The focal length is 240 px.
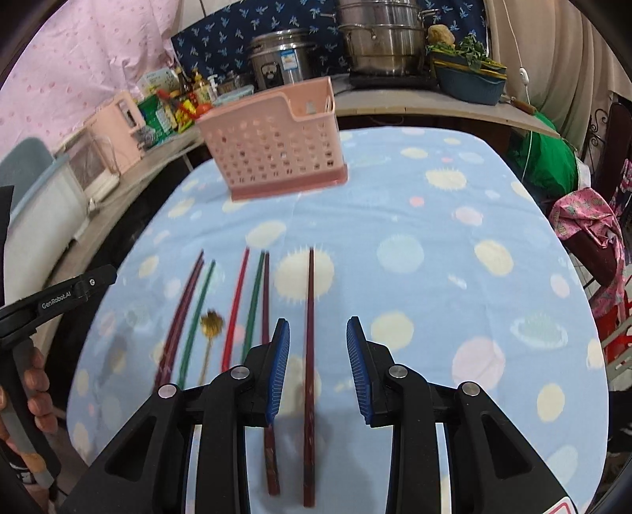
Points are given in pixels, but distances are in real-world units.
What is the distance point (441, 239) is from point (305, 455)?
233mm

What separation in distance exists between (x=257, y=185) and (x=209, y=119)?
12.2 cm

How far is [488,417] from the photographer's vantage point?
0.161 ft

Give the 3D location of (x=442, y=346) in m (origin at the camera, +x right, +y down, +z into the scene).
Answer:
(0.098, 0.063, 0.167)

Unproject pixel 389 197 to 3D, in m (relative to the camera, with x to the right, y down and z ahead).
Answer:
(0.090, -0.086, 0.288)

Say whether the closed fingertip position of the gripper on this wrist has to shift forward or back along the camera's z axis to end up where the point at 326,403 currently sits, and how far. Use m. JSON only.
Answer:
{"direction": "forward", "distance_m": 0.033}

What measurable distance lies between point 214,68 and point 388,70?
885 mm

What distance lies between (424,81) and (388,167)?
19.67 inches

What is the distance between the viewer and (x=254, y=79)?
0.816 m

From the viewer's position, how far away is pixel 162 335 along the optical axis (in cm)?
23.0

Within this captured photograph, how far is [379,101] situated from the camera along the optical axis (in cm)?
49.8

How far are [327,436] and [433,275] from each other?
0.164 m

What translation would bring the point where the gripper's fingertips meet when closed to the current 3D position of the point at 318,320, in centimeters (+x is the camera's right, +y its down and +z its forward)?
(-0.1, 1.0, 7.8)

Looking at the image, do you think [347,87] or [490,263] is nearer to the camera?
[490,263]

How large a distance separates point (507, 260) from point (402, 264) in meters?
0.119

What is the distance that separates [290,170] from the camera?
1.040ft

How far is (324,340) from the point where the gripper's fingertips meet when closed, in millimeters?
71

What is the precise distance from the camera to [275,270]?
0.254 m

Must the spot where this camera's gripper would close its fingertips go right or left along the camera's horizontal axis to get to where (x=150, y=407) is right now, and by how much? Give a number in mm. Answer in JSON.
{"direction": "left", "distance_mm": 52}

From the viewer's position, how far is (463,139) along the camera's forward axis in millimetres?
376

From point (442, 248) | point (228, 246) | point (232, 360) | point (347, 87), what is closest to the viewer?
point (232, 360)

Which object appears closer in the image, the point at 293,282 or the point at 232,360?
the point at 232,360

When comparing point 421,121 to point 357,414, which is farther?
point 421,121

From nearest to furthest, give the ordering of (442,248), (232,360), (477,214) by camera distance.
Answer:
(232,360)
(442,248)
(477,214)

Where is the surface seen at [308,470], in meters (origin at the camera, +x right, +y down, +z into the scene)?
(-0.007, 0.146, 0.130)

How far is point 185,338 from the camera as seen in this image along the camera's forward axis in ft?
0.730

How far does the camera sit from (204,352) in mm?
209
